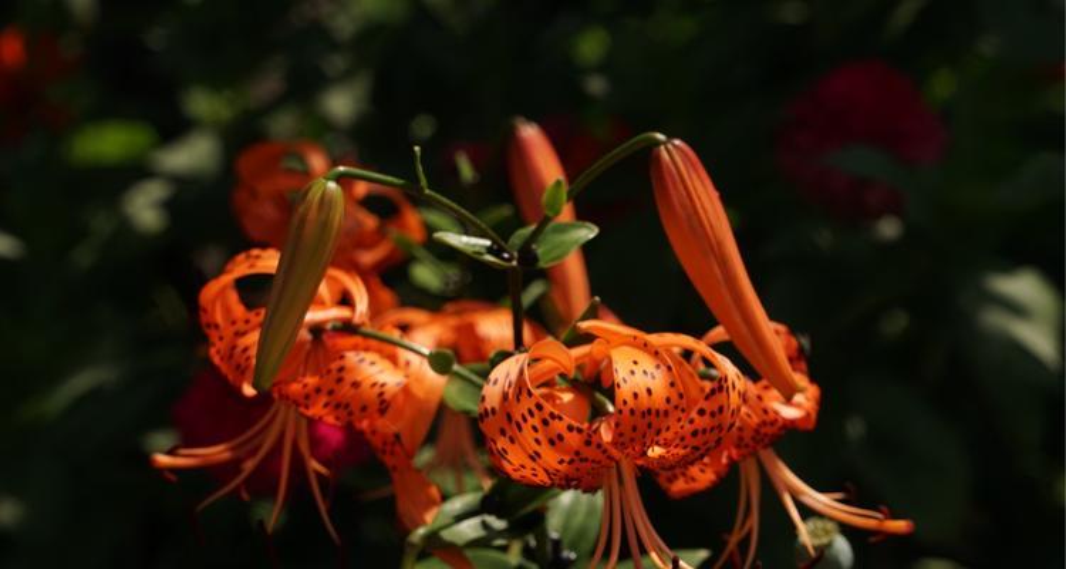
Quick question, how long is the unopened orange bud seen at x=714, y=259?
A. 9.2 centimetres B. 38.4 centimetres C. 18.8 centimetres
A
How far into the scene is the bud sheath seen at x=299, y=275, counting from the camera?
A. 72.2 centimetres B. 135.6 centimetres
A
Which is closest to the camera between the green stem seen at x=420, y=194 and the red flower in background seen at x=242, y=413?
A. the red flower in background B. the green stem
B
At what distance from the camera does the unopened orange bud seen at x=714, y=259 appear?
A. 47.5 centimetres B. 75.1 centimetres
B
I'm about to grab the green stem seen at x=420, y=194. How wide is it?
0.3 centimetres
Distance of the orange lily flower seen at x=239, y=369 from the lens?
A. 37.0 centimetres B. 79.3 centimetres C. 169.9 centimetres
B
